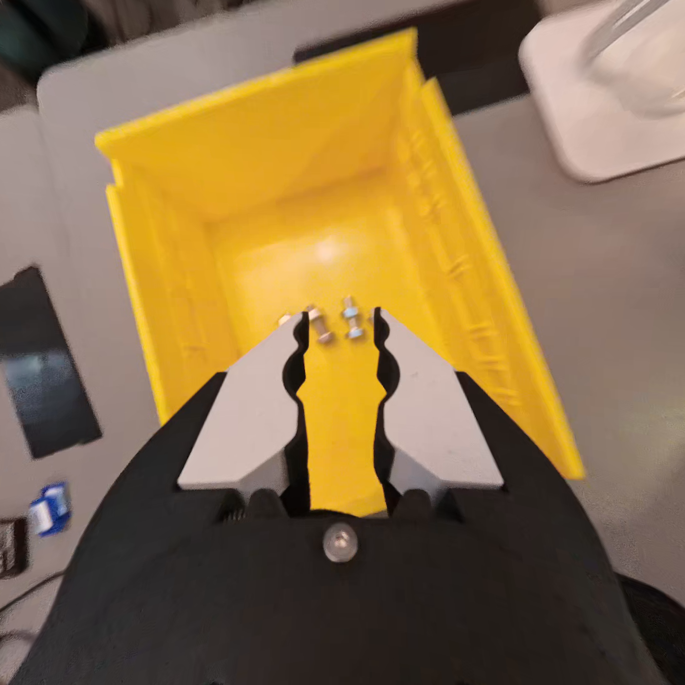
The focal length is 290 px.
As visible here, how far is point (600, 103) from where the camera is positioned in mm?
270

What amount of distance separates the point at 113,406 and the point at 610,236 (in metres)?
0.499

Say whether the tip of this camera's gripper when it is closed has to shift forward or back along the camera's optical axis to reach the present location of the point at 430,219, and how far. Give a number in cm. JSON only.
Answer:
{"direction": "forward", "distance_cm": 6.3}

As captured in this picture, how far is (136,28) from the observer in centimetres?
108.3

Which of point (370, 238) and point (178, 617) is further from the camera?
point (370, 238)

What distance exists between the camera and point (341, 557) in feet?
0.168

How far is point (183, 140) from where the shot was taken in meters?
0.197

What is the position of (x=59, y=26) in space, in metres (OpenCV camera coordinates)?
(-1.007, -1.121, 1.021)

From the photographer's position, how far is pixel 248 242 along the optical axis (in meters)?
0.278

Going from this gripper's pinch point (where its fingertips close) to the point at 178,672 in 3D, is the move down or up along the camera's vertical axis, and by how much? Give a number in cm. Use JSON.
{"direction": "down", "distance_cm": 5.8}

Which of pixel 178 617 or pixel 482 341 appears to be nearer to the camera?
pixel 178 617

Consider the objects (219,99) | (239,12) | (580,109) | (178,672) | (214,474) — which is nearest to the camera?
(178,672)

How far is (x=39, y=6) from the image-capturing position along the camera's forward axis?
1.028 m

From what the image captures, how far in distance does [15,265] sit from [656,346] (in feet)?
2.070

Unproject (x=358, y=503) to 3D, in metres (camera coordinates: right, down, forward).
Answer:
(0.014, 0.144, 0.257)

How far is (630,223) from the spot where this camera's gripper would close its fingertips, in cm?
30.1

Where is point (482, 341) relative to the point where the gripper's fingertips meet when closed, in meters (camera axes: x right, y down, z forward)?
(0.096, 0.015, 0.046)

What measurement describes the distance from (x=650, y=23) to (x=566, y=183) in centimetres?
17.3

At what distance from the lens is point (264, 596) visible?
4.3 centimetres

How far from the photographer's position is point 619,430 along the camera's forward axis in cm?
24.9

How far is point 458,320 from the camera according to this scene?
21.9 centimetres

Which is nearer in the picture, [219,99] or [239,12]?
[219,99]

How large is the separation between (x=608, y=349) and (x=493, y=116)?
0.798 ft

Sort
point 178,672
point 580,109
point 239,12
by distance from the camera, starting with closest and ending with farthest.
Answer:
point 178,672 < point 580,109 < point 239,12

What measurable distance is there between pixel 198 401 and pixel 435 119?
0.203m

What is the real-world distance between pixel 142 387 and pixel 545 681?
32.9cm

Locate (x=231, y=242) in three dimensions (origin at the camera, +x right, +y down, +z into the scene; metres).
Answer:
(-0.108, -0.097, 0.279)
